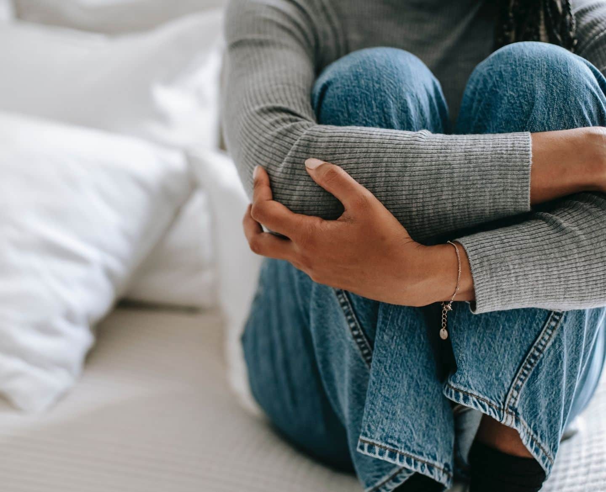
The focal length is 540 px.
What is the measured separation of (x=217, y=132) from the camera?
1062mm

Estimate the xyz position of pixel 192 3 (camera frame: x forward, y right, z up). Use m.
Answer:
(1.06, -0.22, 0.48)

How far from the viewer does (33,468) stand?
66 centimetres

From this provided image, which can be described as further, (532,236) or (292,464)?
(292,464)

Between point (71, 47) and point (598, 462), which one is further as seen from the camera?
point (71, 47)

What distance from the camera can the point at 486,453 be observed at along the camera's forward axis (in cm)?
56

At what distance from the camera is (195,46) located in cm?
96

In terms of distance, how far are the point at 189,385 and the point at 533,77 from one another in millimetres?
621

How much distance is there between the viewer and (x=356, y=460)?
23.1 inches

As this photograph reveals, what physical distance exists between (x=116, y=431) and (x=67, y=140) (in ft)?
1.43

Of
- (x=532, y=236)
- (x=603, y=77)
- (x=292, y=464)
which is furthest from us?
(x=292, y=464)

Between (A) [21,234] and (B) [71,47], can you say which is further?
(B) [71,47]

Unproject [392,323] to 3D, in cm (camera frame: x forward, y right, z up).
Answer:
(53, 9, -8)

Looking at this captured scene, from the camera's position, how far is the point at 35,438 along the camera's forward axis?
27.8 inches

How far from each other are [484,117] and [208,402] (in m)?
0.54

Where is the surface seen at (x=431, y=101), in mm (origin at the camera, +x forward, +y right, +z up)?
(579, 137, 155)

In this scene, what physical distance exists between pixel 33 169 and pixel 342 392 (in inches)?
21.6

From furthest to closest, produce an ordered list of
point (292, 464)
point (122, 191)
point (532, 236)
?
1. point (122, 191)
2. point (292, 464)
3. point (532, 236)

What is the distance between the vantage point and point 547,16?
2.07 feet

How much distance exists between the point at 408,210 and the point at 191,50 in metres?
0.63

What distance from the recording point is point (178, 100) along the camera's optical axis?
981 mm

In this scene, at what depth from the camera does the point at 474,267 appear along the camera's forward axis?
0.48 meters

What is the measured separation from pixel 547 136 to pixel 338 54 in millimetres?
334
